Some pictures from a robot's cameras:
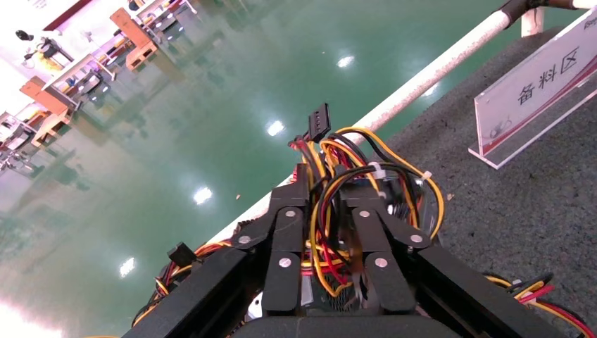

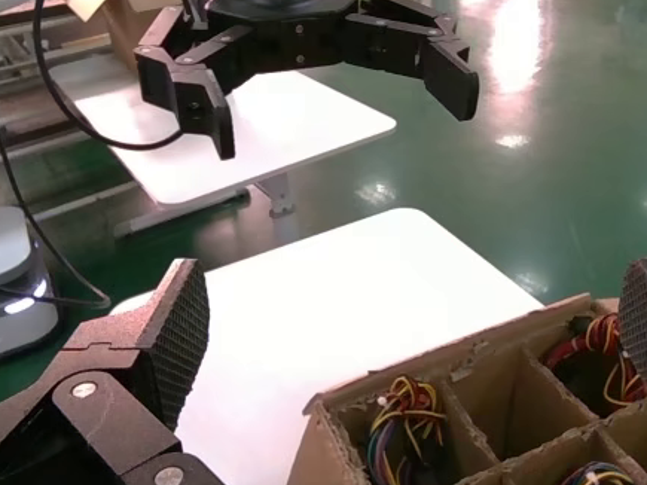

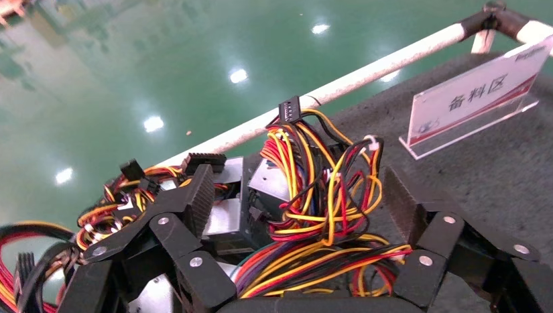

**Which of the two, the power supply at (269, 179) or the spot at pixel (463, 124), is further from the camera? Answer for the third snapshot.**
the spot at pixel (463, 124)

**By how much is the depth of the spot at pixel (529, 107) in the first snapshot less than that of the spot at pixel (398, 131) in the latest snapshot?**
8.7 centimetres

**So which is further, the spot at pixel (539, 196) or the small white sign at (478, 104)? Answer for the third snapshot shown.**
the small white sign at (478, 104)

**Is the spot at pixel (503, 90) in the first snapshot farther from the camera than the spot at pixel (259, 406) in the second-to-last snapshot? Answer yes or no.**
no

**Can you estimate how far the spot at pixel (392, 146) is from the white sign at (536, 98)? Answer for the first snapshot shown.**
18.3 centimetres

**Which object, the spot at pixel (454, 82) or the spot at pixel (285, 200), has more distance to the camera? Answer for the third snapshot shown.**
the spot at pixel (454, 82)

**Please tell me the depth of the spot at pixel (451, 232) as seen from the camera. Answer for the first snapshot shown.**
34.7 centimetres

